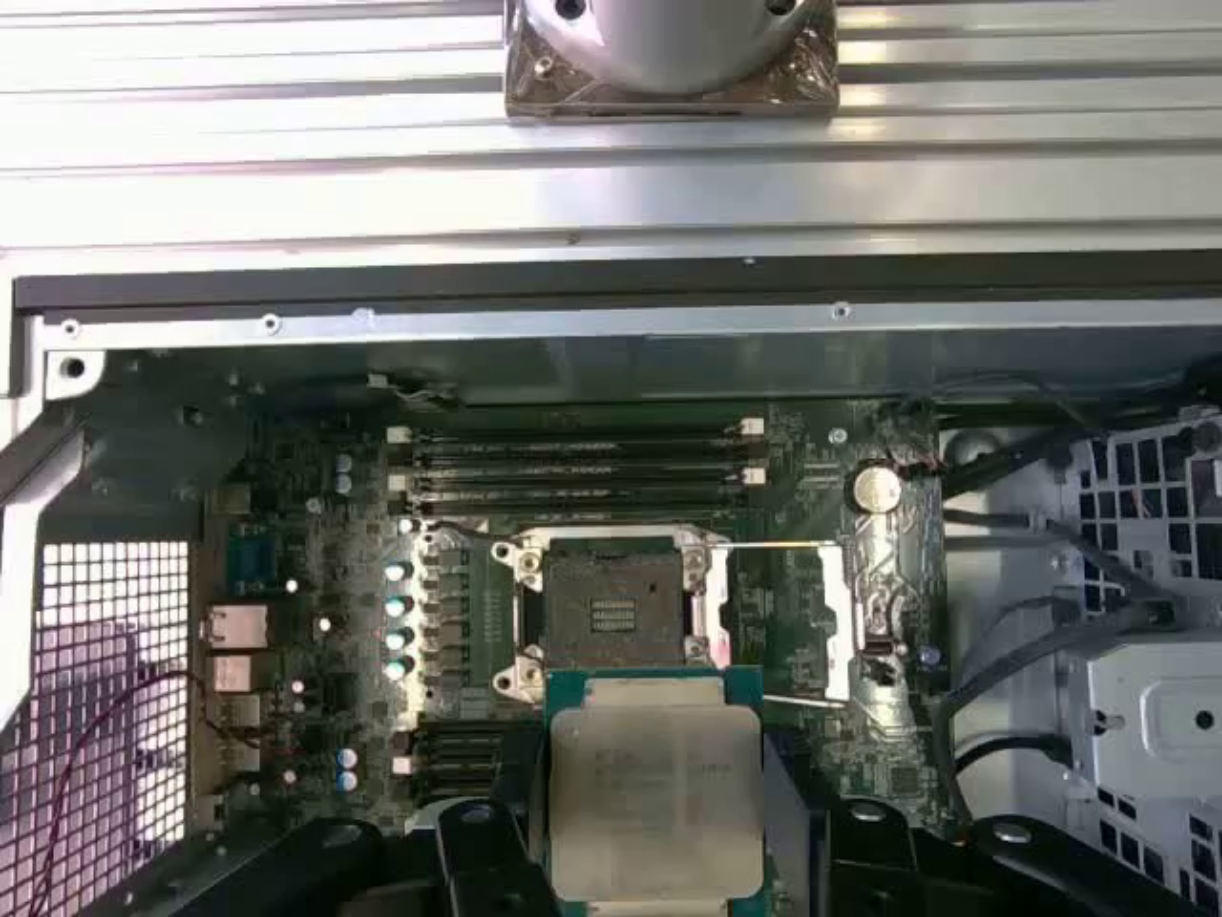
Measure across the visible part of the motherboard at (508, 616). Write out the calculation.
Real size ≈ 30.3 cm
Edge pixels: (205, 618), (944, 615)
Size in pixels = √((944 - 205)² + (618 - 615)²) = 739 px
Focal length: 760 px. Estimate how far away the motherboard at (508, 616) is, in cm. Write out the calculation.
Distance = focal length · real size / size in pixels = 760 · 30.3 / 739 = 31.2 cm
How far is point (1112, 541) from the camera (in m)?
0.31
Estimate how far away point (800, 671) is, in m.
0.32
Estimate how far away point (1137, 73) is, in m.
0.36
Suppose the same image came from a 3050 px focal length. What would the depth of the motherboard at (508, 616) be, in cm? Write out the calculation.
Distance = focal length · real size / size in pixels = 3050 · 30.3 / 739 = 125.1 cm
